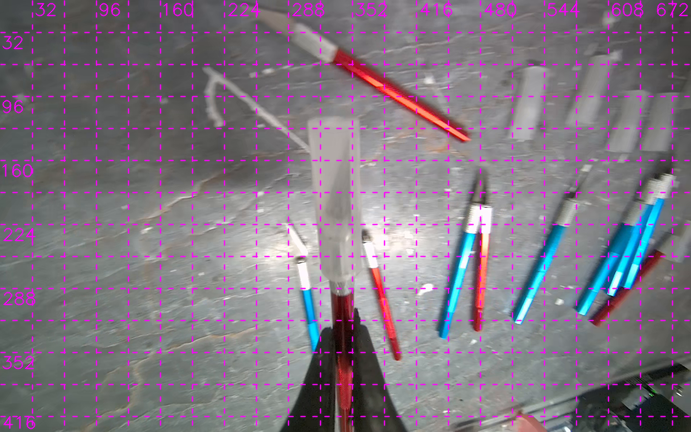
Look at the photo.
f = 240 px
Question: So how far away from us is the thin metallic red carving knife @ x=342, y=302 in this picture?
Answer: 7.7 cm.

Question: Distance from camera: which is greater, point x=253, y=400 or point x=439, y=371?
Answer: Point x=439, y=371.

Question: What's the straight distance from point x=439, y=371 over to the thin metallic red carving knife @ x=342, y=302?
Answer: 21.4 cm.

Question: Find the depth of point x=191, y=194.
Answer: 13.0 cm.

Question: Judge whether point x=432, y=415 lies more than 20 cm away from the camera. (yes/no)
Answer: Yes.

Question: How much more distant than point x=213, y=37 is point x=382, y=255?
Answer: 6.0 cm.

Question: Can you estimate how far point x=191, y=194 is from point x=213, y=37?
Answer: 7.2 cm.

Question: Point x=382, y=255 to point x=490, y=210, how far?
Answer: 8.2 cm.

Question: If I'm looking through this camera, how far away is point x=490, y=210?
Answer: 17.2 cm.

